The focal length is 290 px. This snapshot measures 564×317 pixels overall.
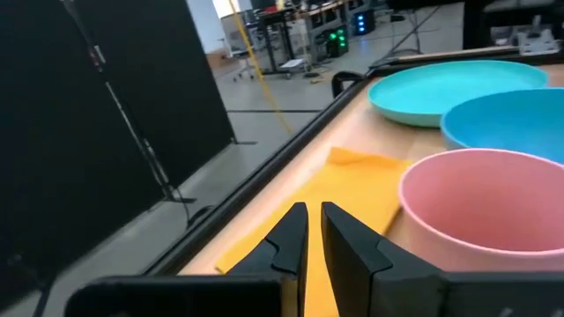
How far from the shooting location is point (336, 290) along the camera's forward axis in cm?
8.7

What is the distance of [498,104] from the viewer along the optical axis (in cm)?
29.9

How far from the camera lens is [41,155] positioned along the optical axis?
4.475ft

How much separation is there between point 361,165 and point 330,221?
0.864 feet

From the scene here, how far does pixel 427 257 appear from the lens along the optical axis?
0.13m

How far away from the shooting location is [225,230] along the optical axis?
32.0 centimetres

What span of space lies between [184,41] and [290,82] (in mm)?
1908

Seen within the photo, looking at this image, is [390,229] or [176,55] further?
[176,55]

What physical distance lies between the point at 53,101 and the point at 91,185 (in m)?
0.46

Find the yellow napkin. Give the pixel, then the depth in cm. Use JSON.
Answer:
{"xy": [339, 190], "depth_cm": 31.7}

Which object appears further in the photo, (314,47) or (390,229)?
(314,47)

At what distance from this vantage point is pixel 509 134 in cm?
29.9

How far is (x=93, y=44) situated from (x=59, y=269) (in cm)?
119.0

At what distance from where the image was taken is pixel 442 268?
127 millimetres

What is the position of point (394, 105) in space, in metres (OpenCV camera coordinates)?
(0.194, -0.100, 0.502)

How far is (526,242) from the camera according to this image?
0.16 m

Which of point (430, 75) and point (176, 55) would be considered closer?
point (430, 75)

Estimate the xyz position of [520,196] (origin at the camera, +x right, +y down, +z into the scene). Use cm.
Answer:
(13.4, 2.0, 16.0)
